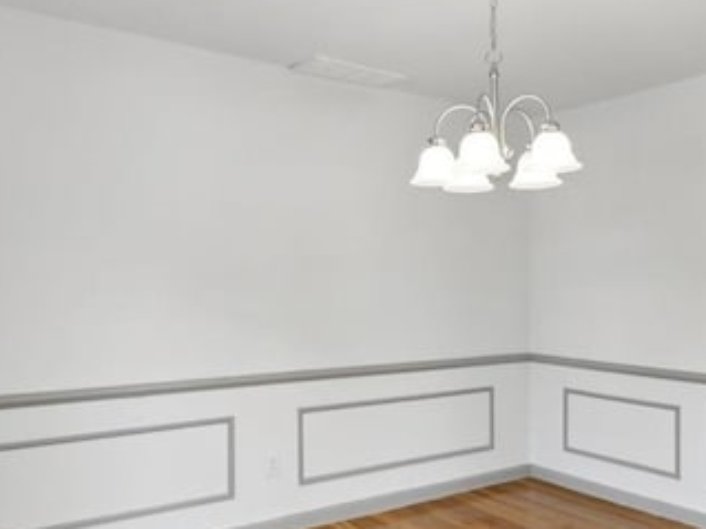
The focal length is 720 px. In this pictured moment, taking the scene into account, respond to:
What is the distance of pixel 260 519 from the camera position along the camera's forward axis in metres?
3.93

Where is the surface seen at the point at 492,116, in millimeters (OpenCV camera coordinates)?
(475, -497, 2440)

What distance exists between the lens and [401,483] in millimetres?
4474

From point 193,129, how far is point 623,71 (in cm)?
239

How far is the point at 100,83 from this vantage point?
3.57 meters

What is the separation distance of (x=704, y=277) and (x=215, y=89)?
9.55 feet

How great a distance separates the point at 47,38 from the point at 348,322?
2132mm

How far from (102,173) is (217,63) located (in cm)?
86

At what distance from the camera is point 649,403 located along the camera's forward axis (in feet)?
14.0

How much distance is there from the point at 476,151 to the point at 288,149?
2.03 metres

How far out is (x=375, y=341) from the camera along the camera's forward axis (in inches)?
175

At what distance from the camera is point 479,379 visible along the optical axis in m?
4.88

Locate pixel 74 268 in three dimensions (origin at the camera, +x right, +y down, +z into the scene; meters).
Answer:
(-1.29, 0.03, 3.48)

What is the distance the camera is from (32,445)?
10.9 feet

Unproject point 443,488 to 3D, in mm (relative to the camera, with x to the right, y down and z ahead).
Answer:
(600, 1467, 4635)

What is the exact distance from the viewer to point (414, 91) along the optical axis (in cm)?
458

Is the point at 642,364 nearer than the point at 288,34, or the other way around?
the point at 288,34

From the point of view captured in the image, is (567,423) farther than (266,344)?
Yes

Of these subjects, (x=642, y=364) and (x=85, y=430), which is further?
(x=642, y=364)

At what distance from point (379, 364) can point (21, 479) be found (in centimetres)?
204

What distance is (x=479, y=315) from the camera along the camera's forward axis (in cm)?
492
